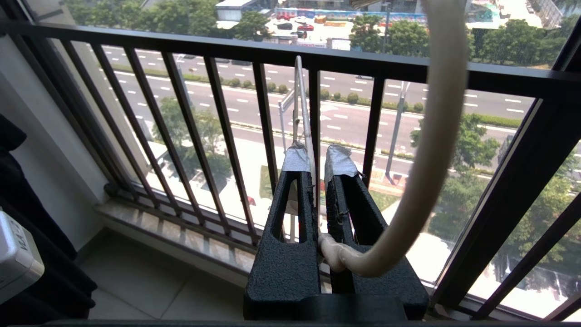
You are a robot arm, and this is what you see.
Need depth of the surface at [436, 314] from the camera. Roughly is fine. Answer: 37 in
